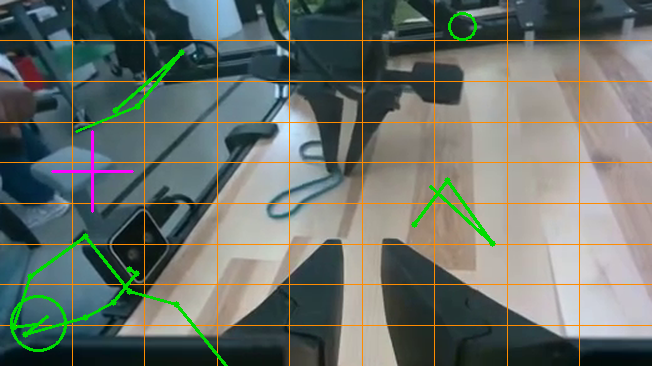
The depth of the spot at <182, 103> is 118 inches.
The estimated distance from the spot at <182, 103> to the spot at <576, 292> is 122 inches.
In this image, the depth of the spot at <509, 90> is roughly 17 inches.
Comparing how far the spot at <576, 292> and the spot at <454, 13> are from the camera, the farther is the spot at <454, 13>.
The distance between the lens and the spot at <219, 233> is 13 inches.
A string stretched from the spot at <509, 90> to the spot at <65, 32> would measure 151 inches.
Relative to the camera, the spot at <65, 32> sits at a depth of 129 inches.
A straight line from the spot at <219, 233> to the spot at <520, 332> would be 12 inches long.
